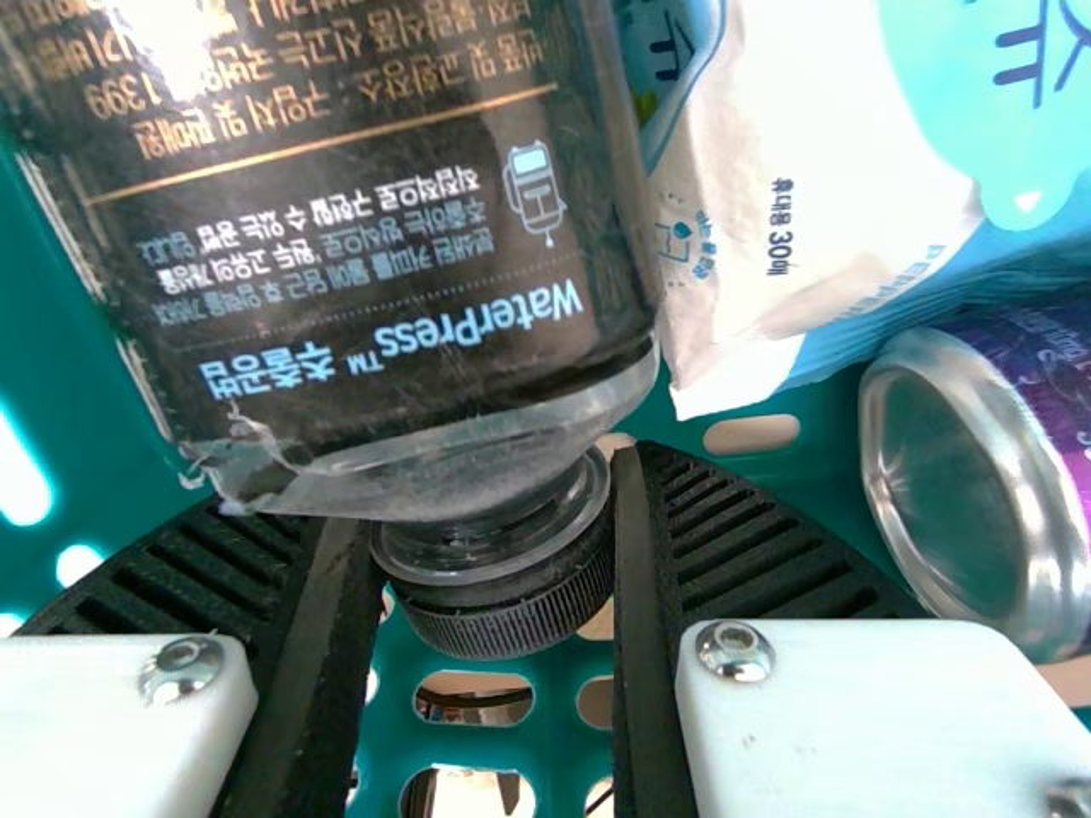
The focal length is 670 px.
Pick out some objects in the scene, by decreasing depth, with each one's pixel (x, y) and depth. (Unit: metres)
teal plastic basket: [67, 396]; 0.127 m
purple aluminum can: [975, 430]; 0.095 m
blue white plastic packet: [829, 179]; 0.084 m

